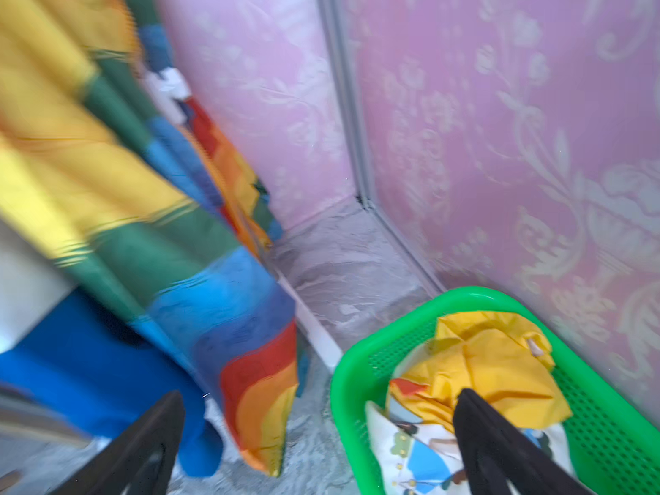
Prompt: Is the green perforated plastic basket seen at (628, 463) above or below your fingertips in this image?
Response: below

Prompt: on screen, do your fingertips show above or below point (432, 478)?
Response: above

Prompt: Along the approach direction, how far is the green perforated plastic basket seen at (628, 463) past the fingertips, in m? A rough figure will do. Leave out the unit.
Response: 0.10

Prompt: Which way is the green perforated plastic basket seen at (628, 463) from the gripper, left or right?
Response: right

